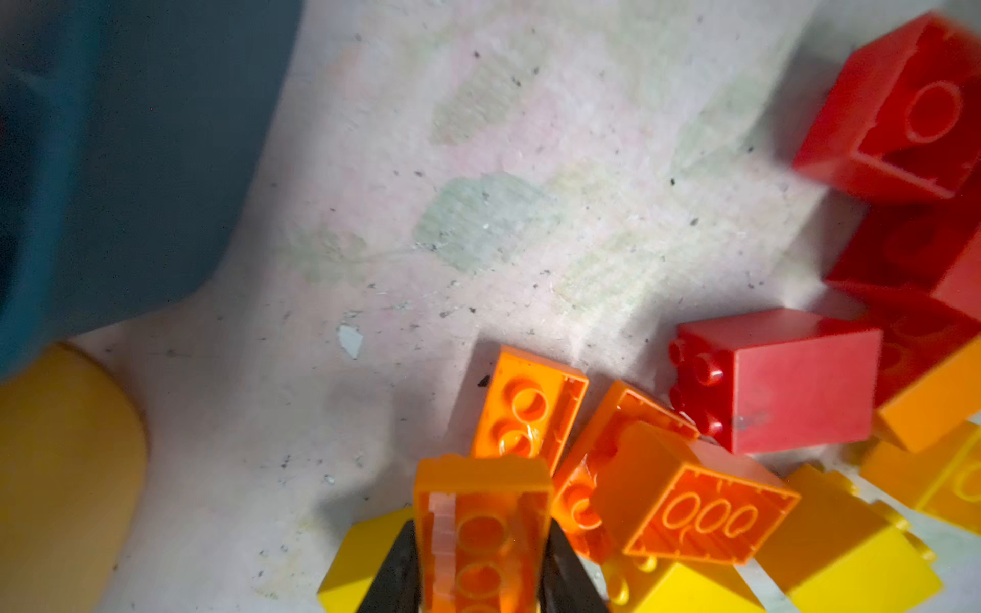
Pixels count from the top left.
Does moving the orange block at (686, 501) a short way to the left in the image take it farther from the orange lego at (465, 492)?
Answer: no
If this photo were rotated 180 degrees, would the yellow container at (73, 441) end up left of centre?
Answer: no
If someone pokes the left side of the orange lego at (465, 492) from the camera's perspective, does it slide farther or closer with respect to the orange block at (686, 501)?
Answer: closer
